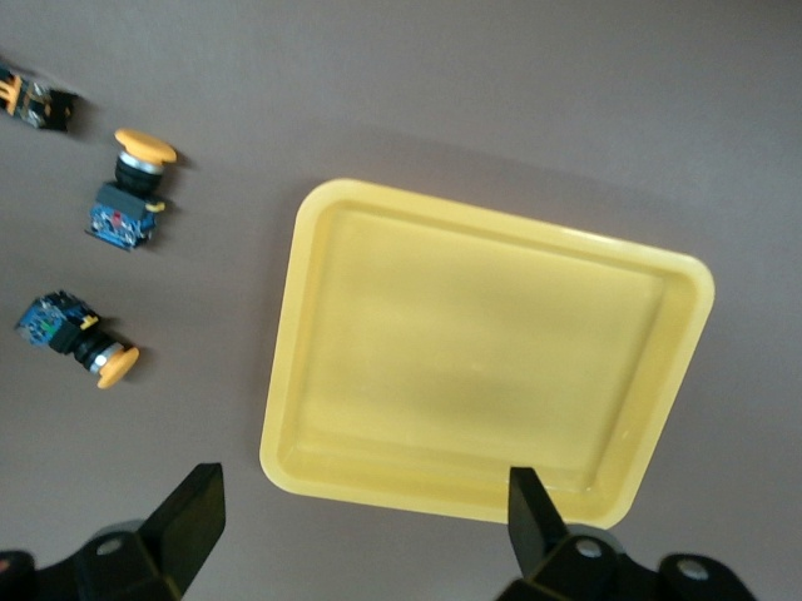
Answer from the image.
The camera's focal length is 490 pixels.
Input: Would translating the yellow cap near (x=148, y=149) in the image's +x direction increase its horizontal distance from the gripper?
Output: No
Input: Ignoring horizontal offset, is the yellow cap near (x=148, y=149) down or up from the yellow tray near (x=460, y=343) in the frame?
Output: Up
Input: Horizontally, does moving the gripper right lead toward the yellow tray near (x=460, y=343)?
Output: Yes
